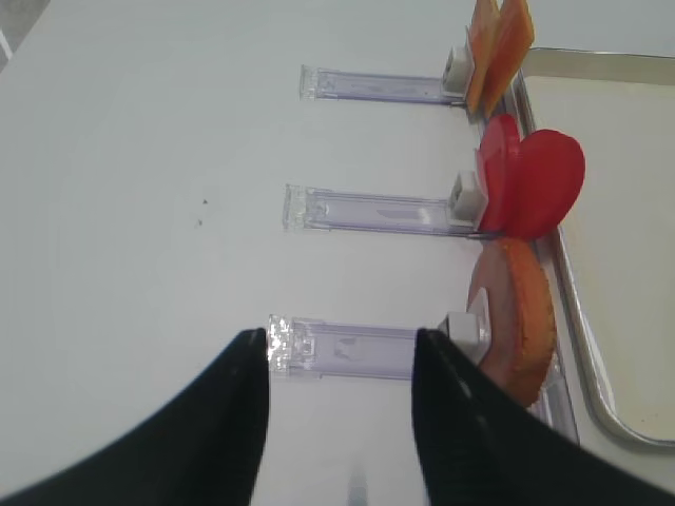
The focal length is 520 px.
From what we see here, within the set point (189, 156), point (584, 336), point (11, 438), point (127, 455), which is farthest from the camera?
point (189, 156)

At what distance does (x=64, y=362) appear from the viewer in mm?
321

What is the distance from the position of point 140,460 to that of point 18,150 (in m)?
0.44

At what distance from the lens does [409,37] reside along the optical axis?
21.09 inches

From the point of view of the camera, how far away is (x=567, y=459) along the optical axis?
0.225 ft

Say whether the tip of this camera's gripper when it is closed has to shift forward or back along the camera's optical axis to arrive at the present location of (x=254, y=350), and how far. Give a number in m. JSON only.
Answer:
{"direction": "back", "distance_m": 0.018}

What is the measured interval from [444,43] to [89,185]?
14.22 inches

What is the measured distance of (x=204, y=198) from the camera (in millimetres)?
402

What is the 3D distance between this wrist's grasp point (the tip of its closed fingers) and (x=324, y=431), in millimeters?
204

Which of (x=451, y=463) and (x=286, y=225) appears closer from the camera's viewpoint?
(x=451, y=463)

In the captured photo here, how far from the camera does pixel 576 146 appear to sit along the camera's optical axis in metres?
0.34

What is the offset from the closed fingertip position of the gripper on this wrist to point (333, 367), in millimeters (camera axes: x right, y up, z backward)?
(-4, -59, -206)

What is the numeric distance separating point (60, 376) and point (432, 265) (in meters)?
0.25

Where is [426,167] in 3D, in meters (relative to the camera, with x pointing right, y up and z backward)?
(0.073, 0.053, -0.431)

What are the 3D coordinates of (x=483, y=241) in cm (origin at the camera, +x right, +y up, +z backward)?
(10.9, -0.9, -39.0)

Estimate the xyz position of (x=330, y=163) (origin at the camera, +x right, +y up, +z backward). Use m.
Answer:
(-0.007, 0.055, -0.429)

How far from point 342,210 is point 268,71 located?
183mm

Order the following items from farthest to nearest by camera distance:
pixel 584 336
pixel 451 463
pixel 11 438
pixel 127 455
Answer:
pixel 584 336, pixel 11 438, pixel 451 463, pixel 127 455

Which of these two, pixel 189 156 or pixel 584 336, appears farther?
pixel 189 156

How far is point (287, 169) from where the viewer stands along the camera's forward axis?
423 millimetres

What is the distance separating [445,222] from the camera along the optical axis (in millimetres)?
397

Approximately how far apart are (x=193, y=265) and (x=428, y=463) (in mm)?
289

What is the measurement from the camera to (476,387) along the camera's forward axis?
0.293ft

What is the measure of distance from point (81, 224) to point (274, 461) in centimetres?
22.2

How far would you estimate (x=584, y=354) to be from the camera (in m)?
0.34

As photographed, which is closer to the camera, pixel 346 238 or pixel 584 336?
pixel 584 336

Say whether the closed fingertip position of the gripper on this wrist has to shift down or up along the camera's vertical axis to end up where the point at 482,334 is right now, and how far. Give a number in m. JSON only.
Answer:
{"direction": "down", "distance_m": 0.030}
